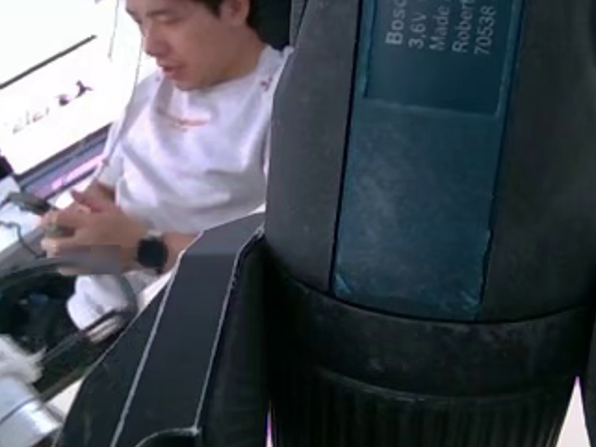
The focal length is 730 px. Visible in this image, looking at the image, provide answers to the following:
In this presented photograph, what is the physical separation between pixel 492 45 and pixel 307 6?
0.02 meters

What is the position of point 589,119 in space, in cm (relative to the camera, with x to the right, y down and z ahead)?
(2.8, -1.0, 6.8)

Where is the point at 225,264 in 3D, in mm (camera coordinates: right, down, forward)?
(-8, 4, 79)

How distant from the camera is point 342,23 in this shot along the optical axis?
0.07 metres

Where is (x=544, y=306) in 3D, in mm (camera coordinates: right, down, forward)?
(25, 9, 73)

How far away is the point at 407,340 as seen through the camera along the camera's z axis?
0.07 m

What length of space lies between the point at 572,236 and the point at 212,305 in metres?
0.04

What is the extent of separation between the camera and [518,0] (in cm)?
6.3

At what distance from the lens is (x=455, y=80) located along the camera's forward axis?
66 mm

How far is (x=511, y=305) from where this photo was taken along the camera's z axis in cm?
7.2

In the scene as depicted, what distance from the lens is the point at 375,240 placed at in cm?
7.2

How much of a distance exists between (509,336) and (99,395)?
40mm

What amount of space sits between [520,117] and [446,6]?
0.01 metres

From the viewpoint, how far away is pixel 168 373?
64 mm

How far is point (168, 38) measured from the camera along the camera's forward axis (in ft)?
3.33

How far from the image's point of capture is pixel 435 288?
71 millimetres

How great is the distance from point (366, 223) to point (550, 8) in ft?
0.09

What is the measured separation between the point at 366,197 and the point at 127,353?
27mm

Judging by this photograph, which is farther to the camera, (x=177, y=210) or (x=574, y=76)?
(x=177, y=210)

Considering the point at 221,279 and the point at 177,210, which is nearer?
the point at 221,279
